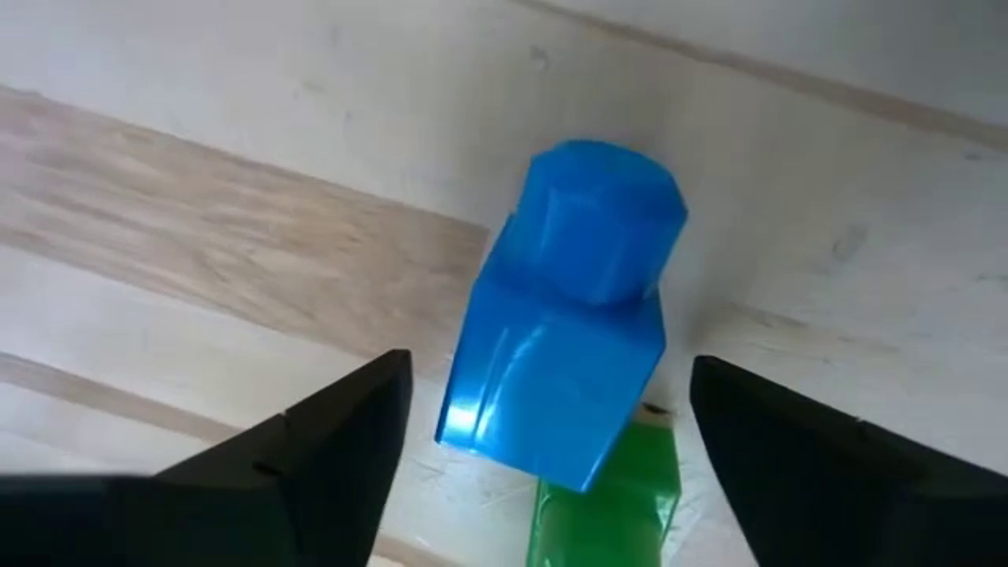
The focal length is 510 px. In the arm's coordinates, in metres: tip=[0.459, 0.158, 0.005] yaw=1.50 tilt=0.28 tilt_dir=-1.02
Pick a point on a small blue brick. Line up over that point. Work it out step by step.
Small blue brick: at (569, 315)
Where the gripper would land: (553, 372)
Error right in the picture ≈ 0.004 m
Error up in the picture ≈ 0.028 m
Picture right, in the arm's axes = (cos(yaw), sin(yaw)) = (cos(1.50), sin(1.50)) = (0.071, 0.997)
Picture up, in the arm's axes = (-sin(yaw), cos(yaw)) = (-0.997, 0.071)
Move = error right × picture right + error up × picture up = 0.004 × (0.071, 0.997) + 0.028 × (-0.997, 0.071) = (-0.028, 0.006) m
Target = tip + move = (0.459, 0.158) + (-0.028, 0.006) = (0.431, 0.164) m
Distance to move = √((-0.028)² + 0.006²) = 0.029 m
Lined up to begin with (within 0.02 m)? 0.029 ≥ 0.02, so no
